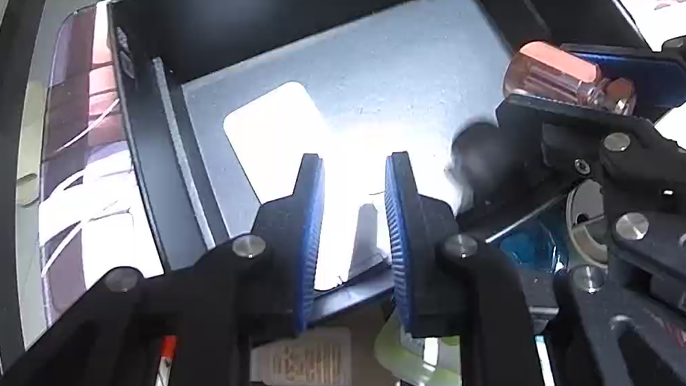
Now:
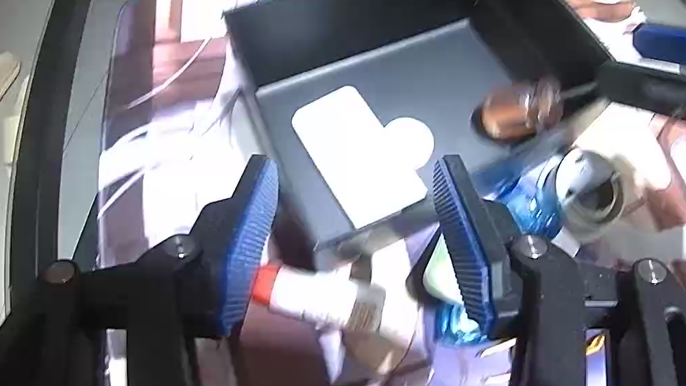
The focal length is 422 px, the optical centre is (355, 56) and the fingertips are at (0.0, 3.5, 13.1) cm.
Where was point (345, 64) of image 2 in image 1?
[298, 46]
